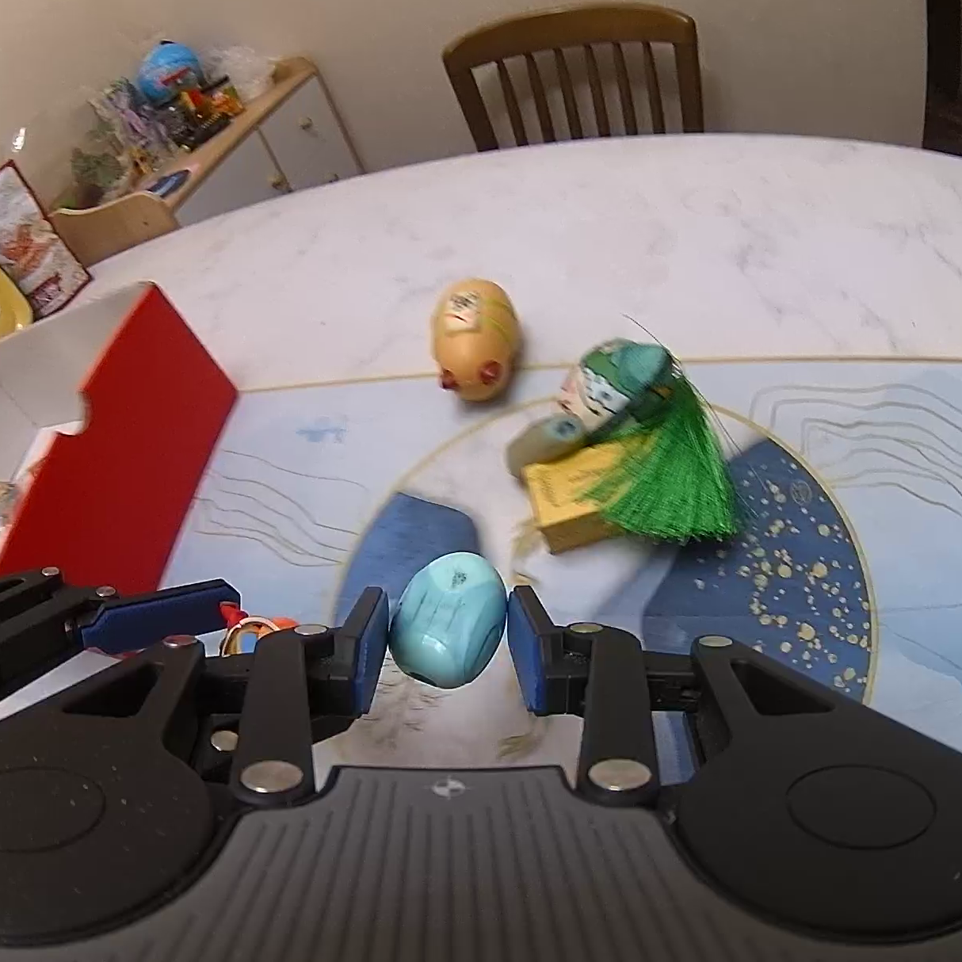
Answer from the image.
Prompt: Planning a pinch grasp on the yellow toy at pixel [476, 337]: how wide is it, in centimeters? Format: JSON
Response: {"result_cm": 4.8}

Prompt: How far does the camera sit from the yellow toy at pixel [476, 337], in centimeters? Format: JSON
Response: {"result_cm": 30.0}

